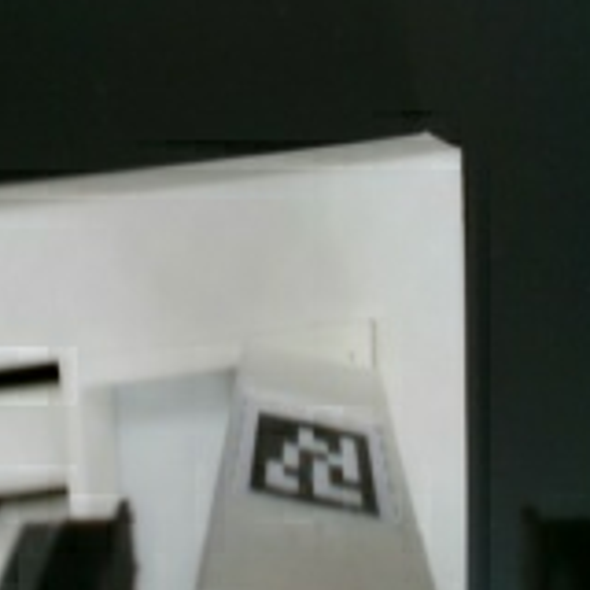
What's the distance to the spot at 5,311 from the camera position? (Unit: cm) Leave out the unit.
12.8
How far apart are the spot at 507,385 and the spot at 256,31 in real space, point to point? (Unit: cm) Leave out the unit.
8.9
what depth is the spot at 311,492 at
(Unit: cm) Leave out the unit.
9.1
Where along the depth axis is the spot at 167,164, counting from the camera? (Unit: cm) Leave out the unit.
15.4
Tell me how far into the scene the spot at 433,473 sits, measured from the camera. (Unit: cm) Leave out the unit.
13.7
